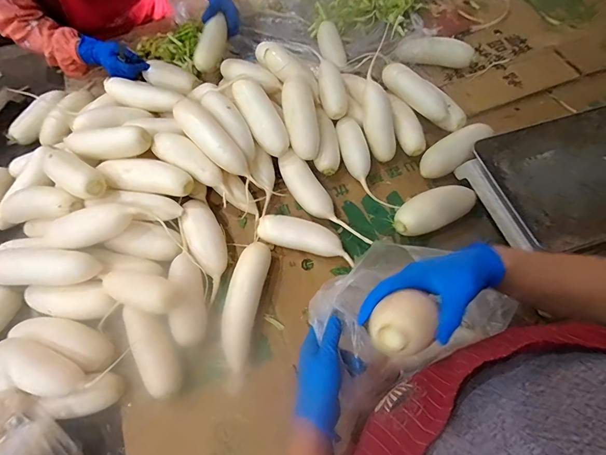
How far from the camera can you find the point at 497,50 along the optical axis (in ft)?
2.862

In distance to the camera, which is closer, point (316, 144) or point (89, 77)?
point (316, 144)

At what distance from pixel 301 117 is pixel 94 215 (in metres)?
0.412

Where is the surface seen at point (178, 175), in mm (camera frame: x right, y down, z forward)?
(-233, -97, 654)

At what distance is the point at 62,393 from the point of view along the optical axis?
1.693 ft

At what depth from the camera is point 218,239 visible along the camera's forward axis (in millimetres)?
673

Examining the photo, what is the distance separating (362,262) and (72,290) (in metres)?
0.505

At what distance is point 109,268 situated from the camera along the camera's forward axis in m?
0.618

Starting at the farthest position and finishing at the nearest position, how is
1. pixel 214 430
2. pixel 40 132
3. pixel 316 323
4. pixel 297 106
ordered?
pixel 40 132
pixel 297 106
pixel 214 430
pixel 316 323

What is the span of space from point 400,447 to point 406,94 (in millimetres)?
676

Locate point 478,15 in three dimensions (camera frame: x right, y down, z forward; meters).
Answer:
(0.467, -0.563, 0.929)

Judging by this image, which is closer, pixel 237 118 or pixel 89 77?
pixel 237 118

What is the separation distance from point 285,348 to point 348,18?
0.857 metres

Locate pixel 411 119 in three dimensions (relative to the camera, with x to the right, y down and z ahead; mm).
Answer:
(230, -228, 737)

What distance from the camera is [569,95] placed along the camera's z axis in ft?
2.631

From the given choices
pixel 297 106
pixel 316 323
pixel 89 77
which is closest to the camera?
pixel 316 323

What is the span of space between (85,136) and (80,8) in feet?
1.499

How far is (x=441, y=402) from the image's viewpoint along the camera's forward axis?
0.291 meters

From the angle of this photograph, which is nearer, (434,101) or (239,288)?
(239,288)

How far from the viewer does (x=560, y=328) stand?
12.74 inches

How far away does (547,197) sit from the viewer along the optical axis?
599mm

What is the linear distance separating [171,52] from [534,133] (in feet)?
2.813

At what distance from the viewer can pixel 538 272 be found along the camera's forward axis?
15.63 inches
